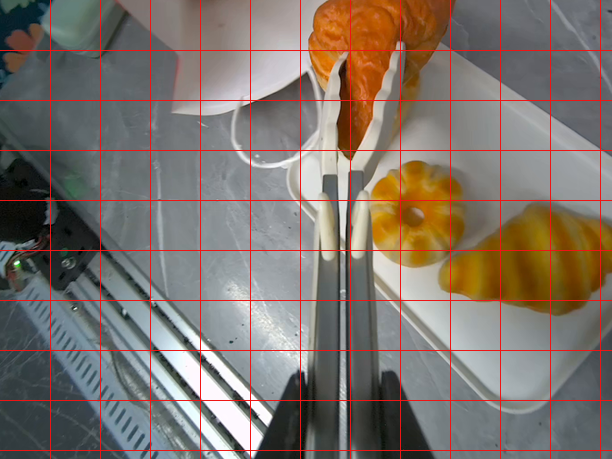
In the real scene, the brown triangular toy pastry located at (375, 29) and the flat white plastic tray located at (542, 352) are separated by 11 inches, point to point.
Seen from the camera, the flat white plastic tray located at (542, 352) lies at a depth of 9 inches.
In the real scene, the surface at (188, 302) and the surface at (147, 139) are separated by 8 inches, point to point.
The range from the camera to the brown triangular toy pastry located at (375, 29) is 6 inches.
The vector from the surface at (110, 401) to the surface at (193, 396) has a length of 4 inches.
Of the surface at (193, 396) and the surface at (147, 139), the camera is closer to the surface at (193, 396).
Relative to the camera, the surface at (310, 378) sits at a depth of 3 inches.
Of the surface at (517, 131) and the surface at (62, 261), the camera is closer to the surface at (517, 131).
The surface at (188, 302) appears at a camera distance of 14 inches.
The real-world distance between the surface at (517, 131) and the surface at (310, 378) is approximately 12 inches.
